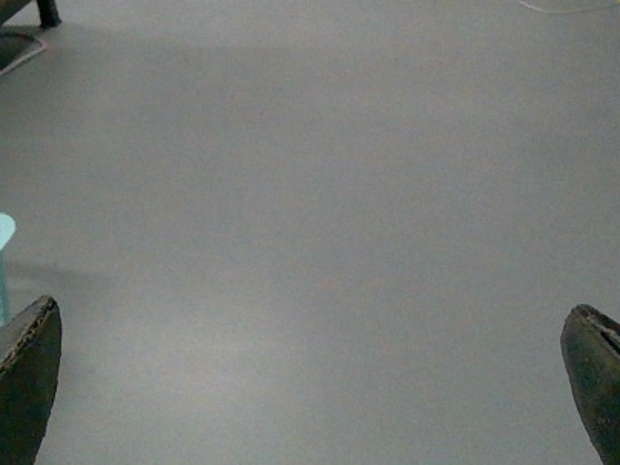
Question: What distance is the spot at pixel (200, 405) from the camera at in centimeters?
Answer: Seen from the camera, the spot at pixel (200, 405) lies at a depth of 72.4 cm.

Question: Range to the spot at pixel (606, 336) in centimeters?
Answer: The camera is separated from the spot at pixel (606, 336) by 9.4 cm.

Question: Depth estimate for the spot at pixel (602, 415), please. (Unit: centimeters)
Answer: In this image, the depth of the spot at pixel (602, 415) is roughly 9.5 cm.

Question: Estimate the camera's range to the spot at pixel (221, 384). (Unit: centimeters)
Answer: The distance between the lens and the spot at pixel (221, 384) is 74.7 cm.

Question: Work out how far the spot at pixel (57, 341) is from the camera's viewpoint. (Unit: centimeters)
Answer: From where the picture was taken, the spot at pixel (57, 341) is about 9.7 cm away.

